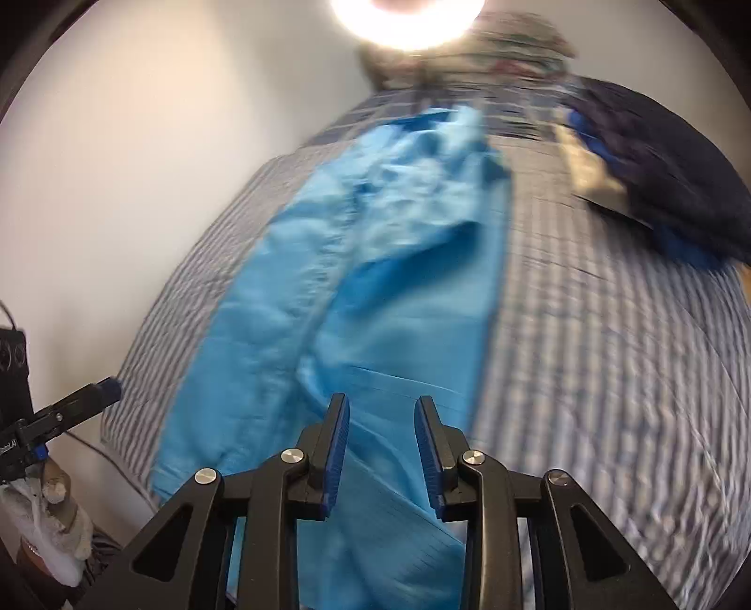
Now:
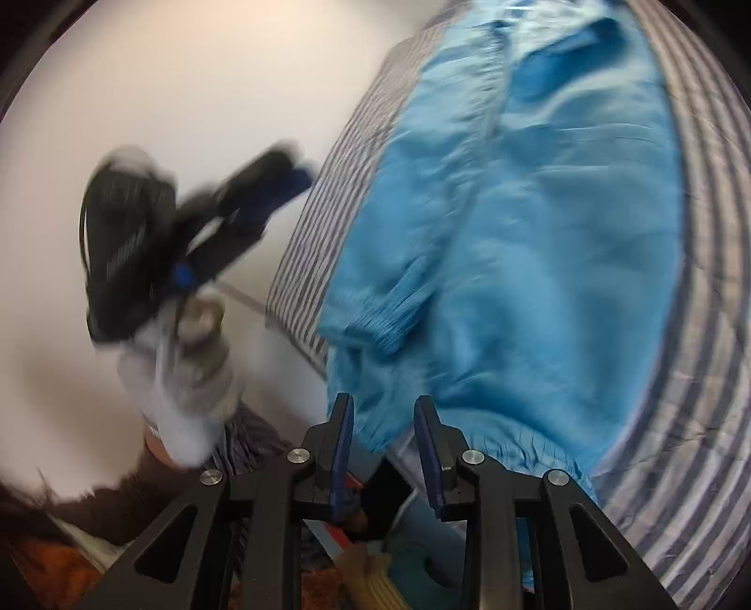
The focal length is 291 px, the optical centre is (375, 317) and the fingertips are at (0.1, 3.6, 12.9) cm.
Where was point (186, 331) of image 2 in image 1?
[48, 495]
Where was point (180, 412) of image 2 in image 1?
[54, 548]
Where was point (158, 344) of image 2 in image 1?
[31, 499]
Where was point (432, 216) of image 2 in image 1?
[245, 412]
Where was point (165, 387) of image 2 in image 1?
[41, 529]
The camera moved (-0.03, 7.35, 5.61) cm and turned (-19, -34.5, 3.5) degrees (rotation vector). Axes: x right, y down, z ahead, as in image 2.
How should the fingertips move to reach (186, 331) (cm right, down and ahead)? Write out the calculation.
Match in image 1: (48, 495)
Lens distortion: too large to triangulate
Depth ≈ 17.4 cm
Right of the camera ≈ -13.5 cm
Down from the camera ≈ 1.0 cm
From the fingertips = (right, down, depth) - fingertips = (-13.5, 1.0, 17.4) - (0.1, 3.6, 12.9) = (-13.6, -2.6, 4.5) cm
Is that point where the fingertips would close? no
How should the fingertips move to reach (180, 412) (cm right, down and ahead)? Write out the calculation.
Match in image 1: (54, 548)
Lens distortion: too large to triangulate
Depth ≈ 17.3 cm
Right of the camera ≈ -14.6 cm
Down from the camera ≈ 7.1 cm
From the fingertips = (right, down, depth) - fingertips = (-14.6, 7.1, 17.3) - (0.1, 3.6, 12.9) = (-14.7, 3.5, 4.4) cm
Is that point where the fingertips would close? no
